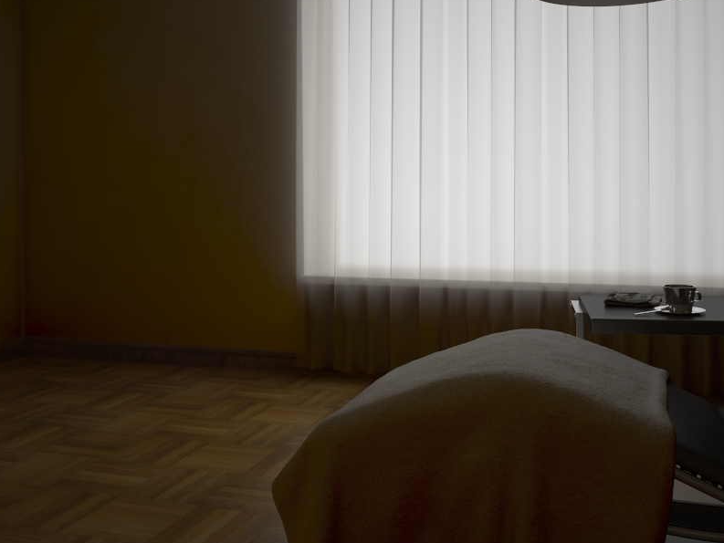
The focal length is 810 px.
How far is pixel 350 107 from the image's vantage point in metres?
3.69

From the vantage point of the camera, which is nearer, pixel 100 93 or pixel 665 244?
pixel 665 244

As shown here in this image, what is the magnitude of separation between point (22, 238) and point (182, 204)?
103 centimetres

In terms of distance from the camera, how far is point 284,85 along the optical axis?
3.92m

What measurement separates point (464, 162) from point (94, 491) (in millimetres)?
1994

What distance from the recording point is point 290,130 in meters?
3.93

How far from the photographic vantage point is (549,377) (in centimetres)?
175

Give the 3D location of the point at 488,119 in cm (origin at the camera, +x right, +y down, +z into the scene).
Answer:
(56, -68, 352)

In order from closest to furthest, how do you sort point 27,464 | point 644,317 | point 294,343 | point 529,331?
point 529,331
point 644,317
point 27,464
point 294,343

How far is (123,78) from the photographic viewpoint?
422 cm

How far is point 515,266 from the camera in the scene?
138 inches

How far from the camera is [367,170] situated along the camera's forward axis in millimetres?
3741

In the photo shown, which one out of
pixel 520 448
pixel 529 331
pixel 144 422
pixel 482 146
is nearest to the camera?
pixel 520 448

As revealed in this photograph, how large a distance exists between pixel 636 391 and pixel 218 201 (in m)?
2.69

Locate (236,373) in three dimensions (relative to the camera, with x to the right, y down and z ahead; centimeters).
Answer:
(-61, 49, 403)

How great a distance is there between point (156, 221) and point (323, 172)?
3.30 feet

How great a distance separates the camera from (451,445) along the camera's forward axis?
69.8 inches

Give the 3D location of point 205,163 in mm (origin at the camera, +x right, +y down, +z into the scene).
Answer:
(-792, -549, 4103)

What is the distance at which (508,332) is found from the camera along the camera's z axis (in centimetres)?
223

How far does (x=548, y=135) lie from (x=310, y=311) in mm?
1375

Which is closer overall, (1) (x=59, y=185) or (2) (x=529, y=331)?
(2) (x=529, y=331)

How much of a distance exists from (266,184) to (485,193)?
112cm

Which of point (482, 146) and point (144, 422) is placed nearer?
point (144, 422)
